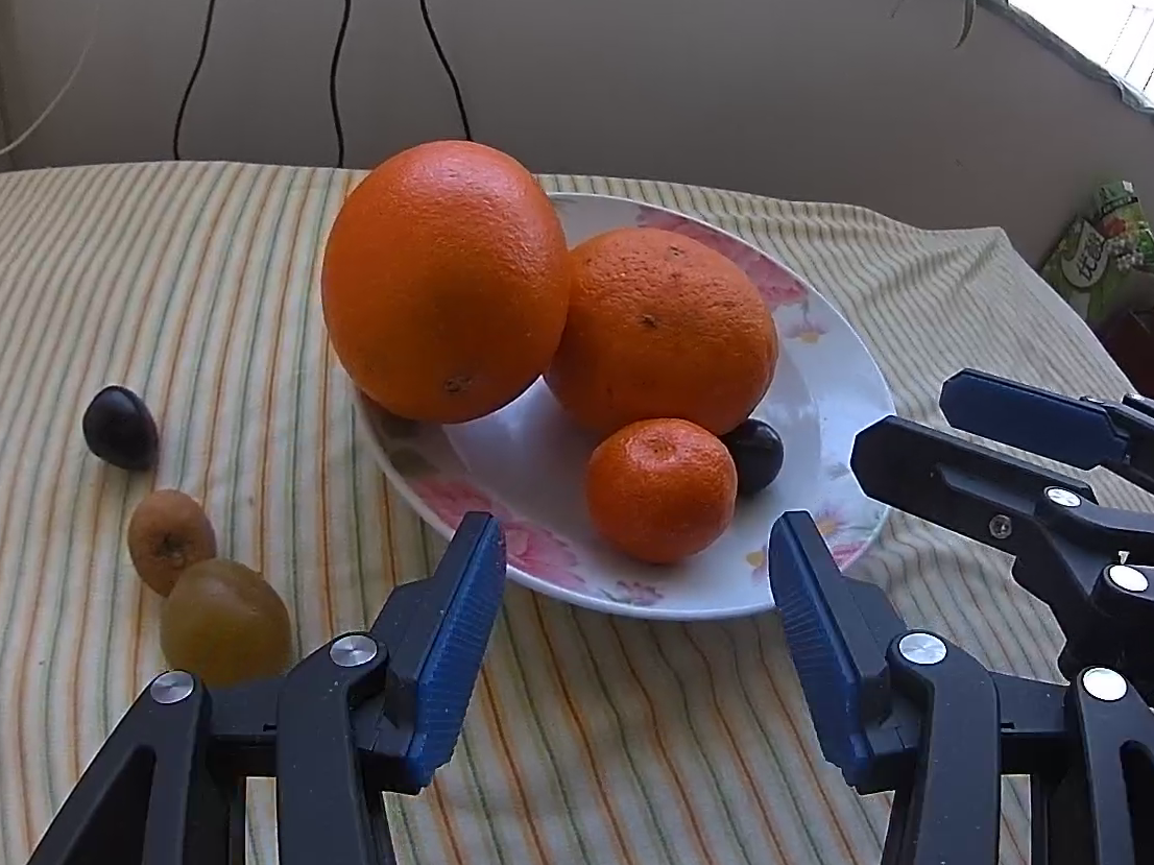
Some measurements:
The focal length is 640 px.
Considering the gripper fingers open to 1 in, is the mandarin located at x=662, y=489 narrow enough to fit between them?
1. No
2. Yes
1.
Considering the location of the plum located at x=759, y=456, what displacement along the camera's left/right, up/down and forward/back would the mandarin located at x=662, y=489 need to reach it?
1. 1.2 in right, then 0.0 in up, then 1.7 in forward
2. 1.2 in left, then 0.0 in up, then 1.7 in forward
1.
